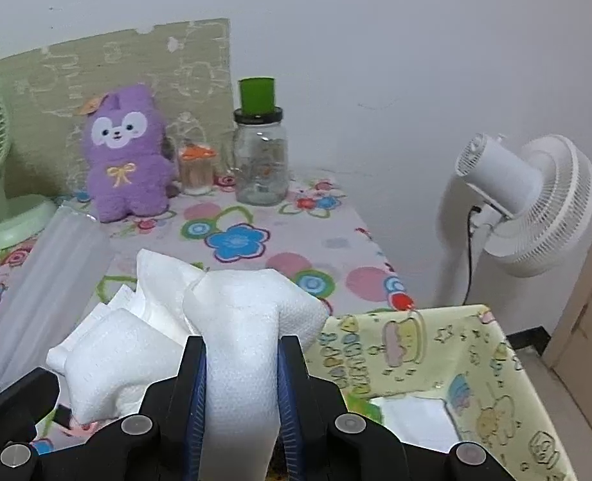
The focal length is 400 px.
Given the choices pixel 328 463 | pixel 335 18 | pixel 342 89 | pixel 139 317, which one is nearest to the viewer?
pixel 328 463

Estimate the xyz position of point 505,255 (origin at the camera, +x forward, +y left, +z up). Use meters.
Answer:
(0.655, -0.387, -0.025)

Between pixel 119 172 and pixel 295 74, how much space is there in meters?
0.34

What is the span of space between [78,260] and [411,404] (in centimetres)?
25.8

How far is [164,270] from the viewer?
0.452 feet

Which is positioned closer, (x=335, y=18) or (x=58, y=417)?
(x=58, y=417)

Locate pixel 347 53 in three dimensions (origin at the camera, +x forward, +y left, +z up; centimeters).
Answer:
(63.7, -9.8, 32.5)

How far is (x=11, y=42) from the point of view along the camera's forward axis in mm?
488

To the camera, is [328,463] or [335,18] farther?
[335,18]

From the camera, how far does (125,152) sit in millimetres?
534

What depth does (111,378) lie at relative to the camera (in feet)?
0.34

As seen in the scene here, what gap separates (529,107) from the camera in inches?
29.52

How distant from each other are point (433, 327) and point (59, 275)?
0.23 metres

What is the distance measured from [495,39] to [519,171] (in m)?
0.28

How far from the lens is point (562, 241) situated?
1.816 feet

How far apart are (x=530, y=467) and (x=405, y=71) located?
668mm

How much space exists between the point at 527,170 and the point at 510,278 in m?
0.49

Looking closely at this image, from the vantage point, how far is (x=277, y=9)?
0.58 m

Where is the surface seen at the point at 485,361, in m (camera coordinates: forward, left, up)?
(0.238, -0.131, -0.079)

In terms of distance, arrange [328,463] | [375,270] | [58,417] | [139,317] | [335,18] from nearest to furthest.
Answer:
[328,463] → [139,317] → [58,417] → [375,270] → [335,18]

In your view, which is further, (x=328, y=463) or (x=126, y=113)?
(x=126, y=113)

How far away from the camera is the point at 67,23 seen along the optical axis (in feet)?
1.66

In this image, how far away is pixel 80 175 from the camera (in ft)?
2.12
